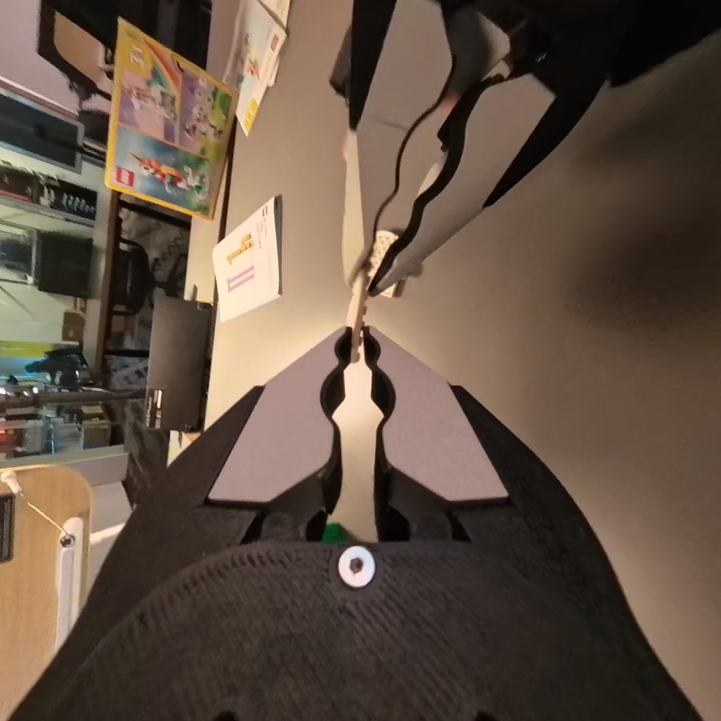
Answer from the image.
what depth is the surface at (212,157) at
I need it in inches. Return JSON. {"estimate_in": 18.8}
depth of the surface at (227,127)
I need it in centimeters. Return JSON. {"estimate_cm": 47.0}
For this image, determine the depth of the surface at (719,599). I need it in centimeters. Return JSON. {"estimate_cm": 12.3}
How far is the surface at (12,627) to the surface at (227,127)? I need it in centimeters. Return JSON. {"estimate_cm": 67.3}
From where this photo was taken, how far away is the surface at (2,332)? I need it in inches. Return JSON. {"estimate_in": 173.1}
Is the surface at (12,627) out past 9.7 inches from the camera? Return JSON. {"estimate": true}
